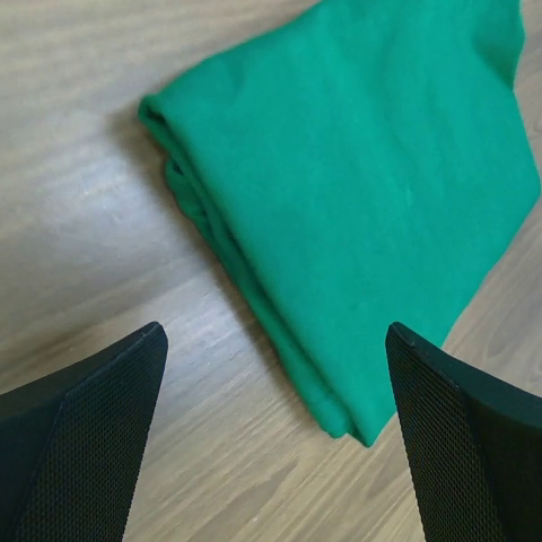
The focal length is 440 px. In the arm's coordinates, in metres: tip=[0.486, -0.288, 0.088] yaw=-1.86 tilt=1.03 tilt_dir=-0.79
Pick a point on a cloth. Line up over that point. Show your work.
Cloth: pixel (350, 166)
Spot straight below the gripper: (190, 316)
Offset right in the image: about 0.079 m
Offset up in the image: about 0.074 m
Image right, in the arm's axes = (cos(yaw), sin(yaw)) = (cos(-1.86), sin(-1.86)) = (-0.285, -0.958)
Image up, in the arm's axes = (-sin(yaw), cos(yaw)) = (0.958, -0.285)
Move = offset right * image right + offset up * image up = 0.079 * (-0.285, -0.958) + 0.074 * (0.958, -0.285) = (0.048, -0.097) m
Goal = tip + move = (0.486, -0.288) + (0.048, -0.097) = (0.534, -0.385) m
Distance to move = sqrt(0.048^2 + (-0.097)^2) = 0.108 m
Lined up already (within 0.02 m)? 0.108 >= 0.02, so no
